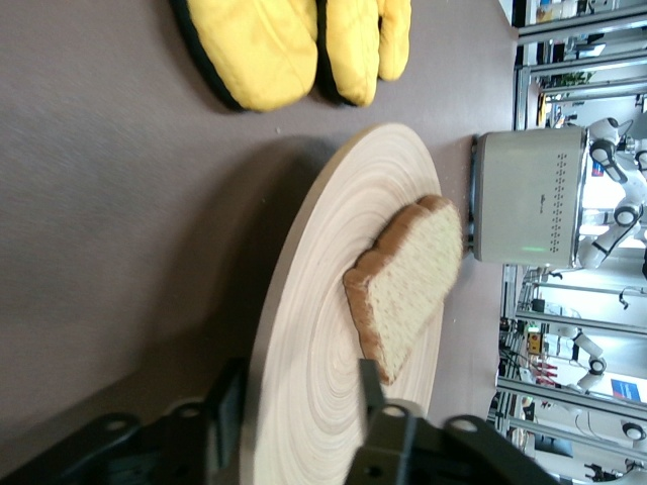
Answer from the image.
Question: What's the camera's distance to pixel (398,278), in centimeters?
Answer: approx. 27.9 cm

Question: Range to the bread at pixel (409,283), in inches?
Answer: approx. 11.7 in

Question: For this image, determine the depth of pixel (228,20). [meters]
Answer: approx. 0.160 m

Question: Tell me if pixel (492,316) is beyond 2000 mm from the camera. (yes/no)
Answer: no

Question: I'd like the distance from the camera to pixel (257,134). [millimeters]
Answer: approx. 205 mm

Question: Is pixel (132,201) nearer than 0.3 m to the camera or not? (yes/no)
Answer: yes

